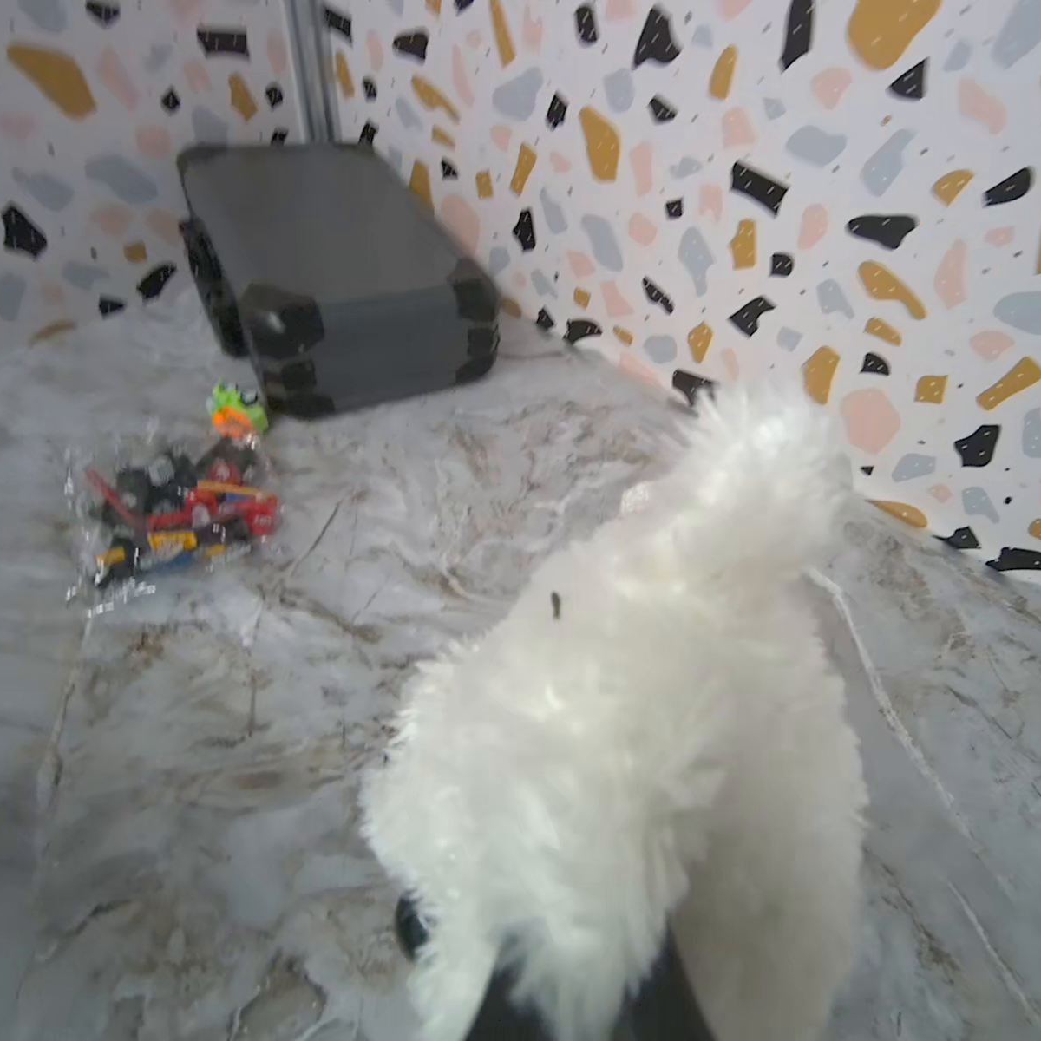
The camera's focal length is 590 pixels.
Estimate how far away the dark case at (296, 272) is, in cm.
51.3
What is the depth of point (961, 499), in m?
0.555
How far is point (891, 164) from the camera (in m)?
0.459
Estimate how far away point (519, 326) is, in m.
0.682
